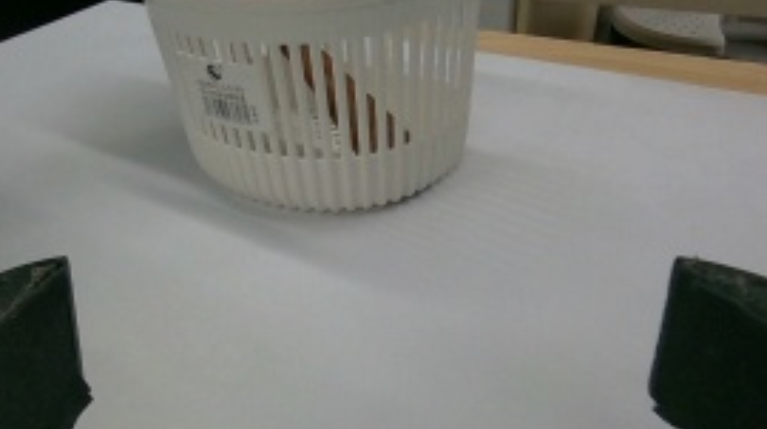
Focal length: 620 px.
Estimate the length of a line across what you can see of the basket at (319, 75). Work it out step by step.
Actual size ≈ 13.6 cm
Opposite edges: (182, 113), (474, 28)
Apparent size = sqrt((474 - 182)^2 + (113 - 28)^2) = 304 px
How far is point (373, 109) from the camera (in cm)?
25.6
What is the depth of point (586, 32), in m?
1.839
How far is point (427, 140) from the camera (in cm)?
27.3
